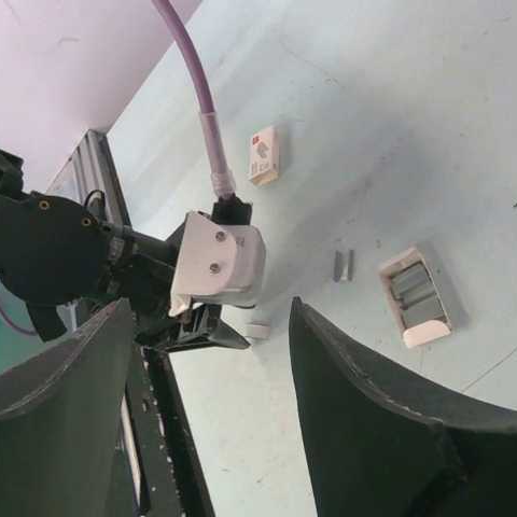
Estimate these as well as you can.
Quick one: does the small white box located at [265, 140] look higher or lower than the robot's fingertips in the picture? higher
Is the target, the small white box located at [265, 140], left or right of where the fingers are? right
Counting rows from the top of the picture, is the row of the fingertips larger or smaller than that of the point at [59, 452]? smaller
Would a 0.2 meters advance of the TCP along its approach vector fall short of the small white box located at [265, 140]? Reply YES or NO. YES
